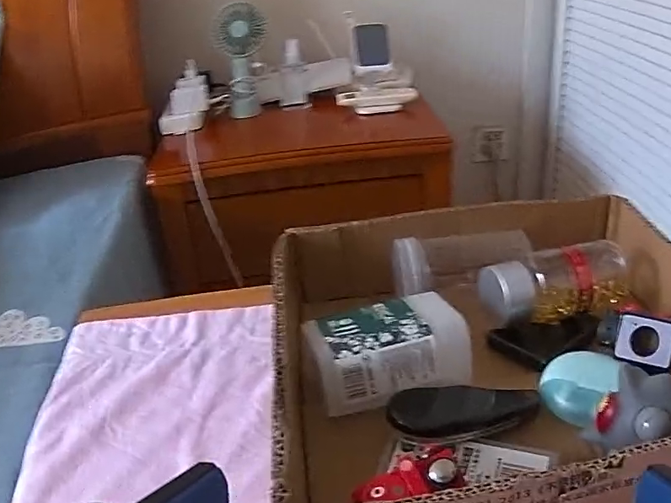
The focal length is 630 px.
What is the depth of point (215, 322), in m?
0.45
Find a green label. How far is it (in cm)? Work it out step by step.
Location: (385, 350)
Endpoints: (323, 339), (419, 316)
Span in the image = sqrt((419 - 323)^2 + (339 - 316)^2) = 99 px
Physical span ≈ 5.5 cm
Distance from the camera = focal length * physical span / span in the image = 630 * 5.5 / 99 = 35.0 cm
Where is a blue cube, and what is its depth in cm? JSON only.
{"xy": [646, 341], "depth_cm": 34.4}
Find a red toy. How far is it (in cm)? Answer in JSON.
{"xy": [410, 476], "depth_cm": 24.5}
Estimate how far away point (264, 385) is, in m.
0.39
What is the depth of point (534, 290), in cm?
37.3
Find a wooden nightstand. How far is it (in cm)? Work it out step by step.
Location: (305, 177)
Endpoints: (153, 215), (452, 162)
Span in the image = sqrt((452 - 153)^2 + (215 - 162)^2) = 304 px
Physical span ≈ 47.6 cm
Distance from the camera = focal length * physical span / span in the image = 630 * 47.6 / 304 = 98.6 cm
